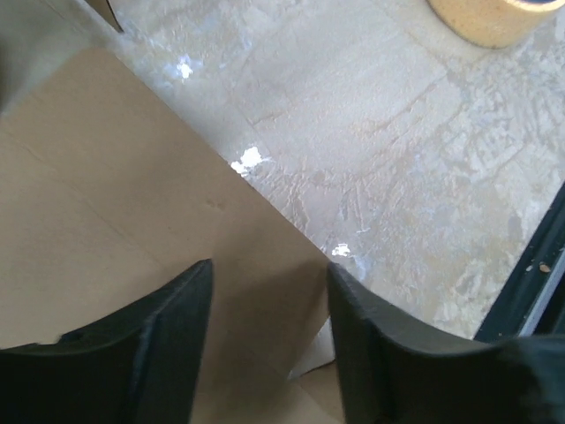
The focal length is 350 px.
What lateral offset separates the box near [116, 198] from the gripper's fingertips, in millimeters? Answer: 70mm to the left
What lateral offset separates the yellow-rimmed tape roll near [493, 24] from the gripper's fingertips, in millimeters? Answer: 151mm to the right
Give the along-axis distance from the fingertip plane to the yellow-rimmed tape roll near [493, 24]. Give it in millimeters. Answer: 173mm
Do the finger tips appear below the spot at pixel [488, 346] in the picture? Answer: no
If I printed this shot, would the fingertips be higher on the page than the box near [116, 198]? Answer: no
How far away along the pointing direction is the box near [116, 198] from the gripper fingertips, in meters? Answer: 0.030m
